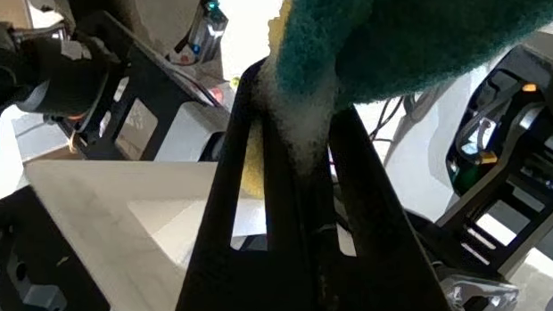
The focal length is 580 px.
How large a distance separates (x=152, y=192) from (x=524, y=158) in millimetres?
781

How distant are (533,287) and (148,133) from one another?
2.768ft

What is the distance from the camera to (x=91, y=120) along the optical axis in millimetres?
632

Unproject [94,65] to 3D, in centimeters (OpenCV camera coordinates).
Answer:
(-19.8, -9.9, 60.7)

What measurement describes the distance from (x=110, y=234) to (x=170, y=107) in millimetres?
293

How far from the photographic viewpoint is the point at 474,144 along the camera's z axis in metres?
1.047

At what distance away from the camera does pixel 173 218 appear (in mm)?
374

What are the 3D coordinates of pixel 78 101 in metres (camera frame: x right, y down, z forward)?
(-0.216, -0.060, 0.608)

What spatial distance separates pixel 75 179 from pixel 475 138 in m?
0.856

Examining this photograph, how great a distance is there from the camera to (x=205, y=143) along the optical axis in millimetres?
543

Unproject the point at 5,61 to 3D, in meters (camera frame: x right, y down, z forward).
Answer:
(-0.258, -0.090, 0.522)

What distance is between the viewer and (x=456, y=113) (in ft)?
3.431

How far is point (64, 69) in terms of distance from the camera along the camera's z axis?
0.583m

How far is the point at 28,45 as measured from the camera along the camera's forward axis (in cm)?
56.6

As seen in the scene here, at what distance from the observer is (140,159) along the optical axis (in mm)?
607

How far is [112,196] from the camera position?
328 mm
